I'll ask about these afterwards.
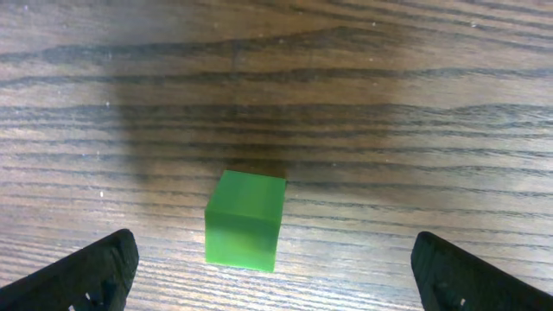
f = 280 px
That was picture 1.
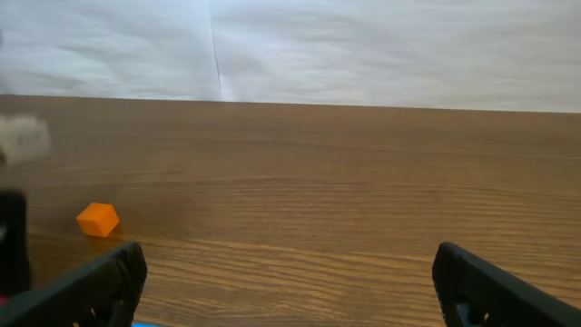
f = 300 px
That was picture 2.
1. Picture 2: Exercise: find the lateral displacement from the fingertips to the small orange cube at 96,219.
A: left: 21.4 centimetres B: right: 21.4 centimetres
A
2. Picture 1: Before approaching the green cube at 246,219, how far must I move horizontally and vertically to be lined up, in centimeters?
left: 1.0 centimetres, up: 1.2 centimetres
